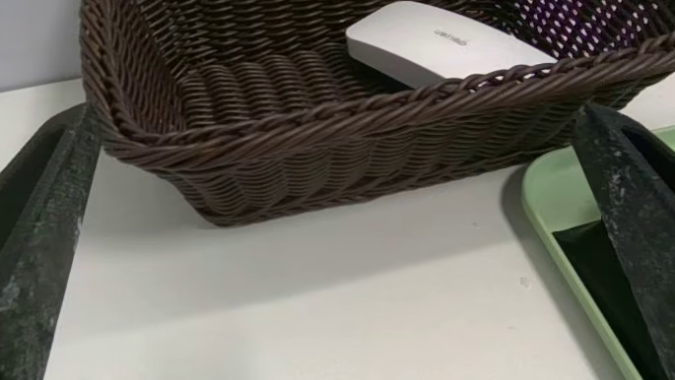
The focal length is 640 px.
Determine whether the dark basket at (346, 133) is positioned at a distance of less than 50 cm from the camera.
Yes

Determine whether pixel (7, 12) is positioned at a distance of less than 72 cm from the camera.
Yes

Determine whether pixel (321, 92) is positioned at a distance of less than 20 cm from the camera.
No

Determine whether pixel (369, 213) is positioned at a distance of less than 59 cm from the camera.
Yes

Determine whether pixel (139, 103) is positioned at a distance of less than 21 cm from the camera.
No

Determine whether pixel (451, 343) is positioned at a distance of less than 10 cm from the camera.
No

